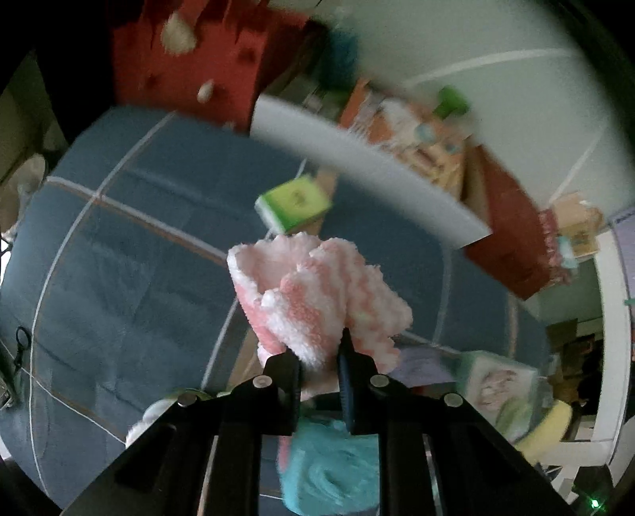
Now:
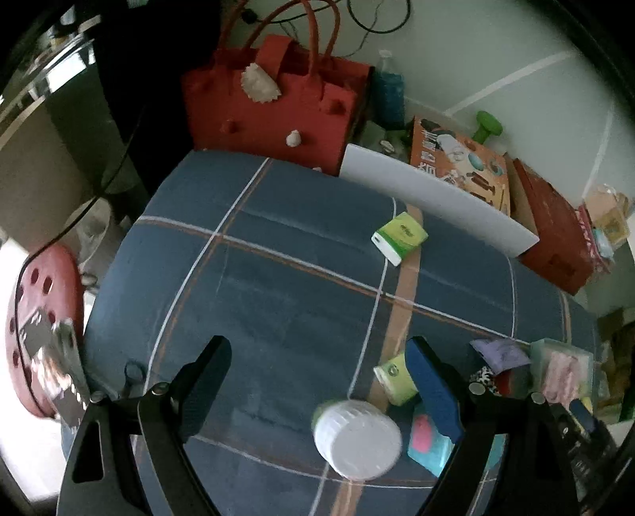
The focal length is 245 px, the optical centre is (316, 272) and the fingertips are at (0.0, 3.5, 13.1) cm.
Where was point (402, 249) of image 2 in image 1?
[289, 220]
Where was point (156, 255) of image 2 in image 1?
[47, 218]
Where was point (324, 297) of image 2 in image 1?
[181, 269]
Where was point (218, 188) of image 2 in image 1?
[114, 147]
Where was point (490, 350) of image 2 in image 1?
[395, 361]
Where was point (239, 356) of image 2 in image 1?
[95, 328]
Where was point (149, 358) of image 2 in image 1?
[32, 324]
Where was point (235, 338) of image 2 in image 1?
[92, 309]
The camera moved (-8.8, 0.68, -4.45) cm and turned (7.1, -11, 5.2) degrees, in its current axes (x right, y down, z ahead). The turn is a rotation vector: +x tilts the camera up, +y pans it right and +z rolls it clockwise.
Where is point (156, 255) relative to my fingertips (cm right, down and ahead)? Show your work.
In image 1: (47, 218)
Lens distortion: too large to triangulate
Depth by eye ≈ 24.8 cm
Right of the camera ≈ -19.2 cm
Down from the camera ≈ -2.1 cm
From the fingertips = (right, down, depth) − fingertips = (-19.2, -2.1, 24.8) − (0.0, 3.5, 13.1) = (-19.2, -5.6, 11.7) cm
Between the fingers? no
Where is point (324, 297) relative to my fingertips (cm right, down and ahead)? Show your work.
In image 1: (181, 269)
Lens distortion: too large to triangulate
Depth by eye ≈ 26.0 cm
Right of the camera = (x − centre x) × depth ÷ focal length = (324 − 316) × 26.0 ÷ 245 = 0.8 cm
Down from the camera = (y − centre y) × depth ÷ focal length = (297 − 272) × 26.0 ÷ 245 = 2.7 cm
From the fingertips = (right, down, depth) − fingertips = (0.8, 2.7, 26.0) − (0.0, 3.5, 13.1) = (0.8, -0.8, 12.9) cm
Between the fingers? no
